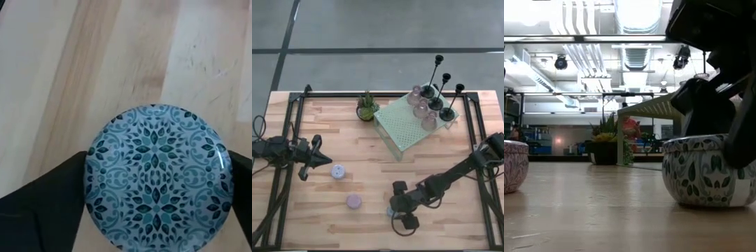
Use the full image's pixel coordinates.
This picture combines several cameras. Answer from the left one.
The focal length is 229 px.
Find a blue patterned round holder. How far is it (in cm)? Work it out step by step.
Location: (156, 185)
Edges: (83, 178), (232, 178)
Size in pixels = 232 - 83 = 149 px
True size ~ 5.8 cm
Depth = focal length * true size / size in pixels = 229 * 5.8 / 149 = 8.9 cm
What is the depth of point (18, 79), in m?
0.157
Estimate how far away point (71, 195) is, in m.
0.081
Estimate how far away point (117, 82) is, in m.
0.147
